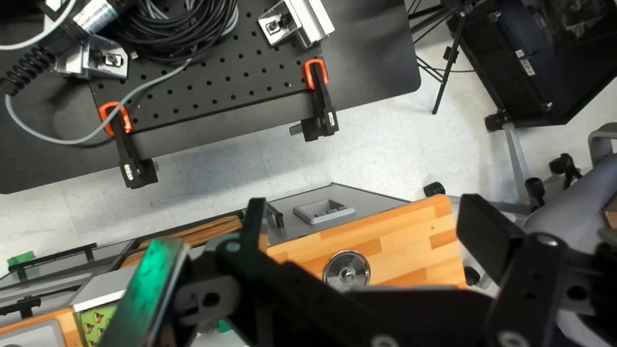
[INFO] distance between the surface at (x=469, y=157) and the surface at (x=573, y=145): 1.7 feet
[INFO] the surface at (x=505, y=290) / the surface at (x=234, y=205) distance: 3.8 feet
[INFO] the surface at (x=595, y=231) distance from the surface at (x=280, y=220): 2.7 feet
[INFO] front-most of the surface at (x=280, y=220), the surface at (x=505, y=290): The surface at (x=505, y=290)
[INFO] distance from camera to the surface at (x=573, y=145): 5.1 feet
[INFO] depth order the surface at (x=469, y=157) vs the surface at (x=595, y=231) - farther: The surface at (x=469, y=157)
